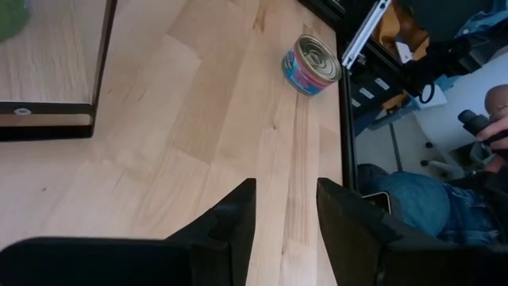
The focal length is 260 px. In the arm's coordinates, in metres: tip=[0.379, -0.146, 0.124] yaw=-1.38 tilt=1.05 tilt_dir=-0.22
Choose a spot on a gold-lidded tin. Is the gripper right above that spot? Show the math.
Gold-lidded tin: pixel (311, 66)
Going straight down, the gripper lands at: (175, 244)
Offset right in the image ≈ 0.129 m
Offset up in the image ≈ 0.237 m
Image right, in the arm's axes = (cos(yaw), sin(yaw)) = (cos(-1.38), sin(-1.38)) = (0.190, -0.982)
Image up, in the arm's axes = (-sin(yaw), cos(yaw)) = (0.982, 0.190)
Move = offset right * image right + offset up * image up = 0.129 * (0.190, -0.982) + 0.237 * (0.982, 0.190) = (0.257, -0.082) m
New position = tip + move = (0.379, -0.146) + (0.257, -0.082) = (0.636, -0.228) m
Distance to move = sqrt(0.257^2 + (-0.082)^2) = 0.270 m
Lined up (within 0.02 m)? 0.270 >= 0.02, so no
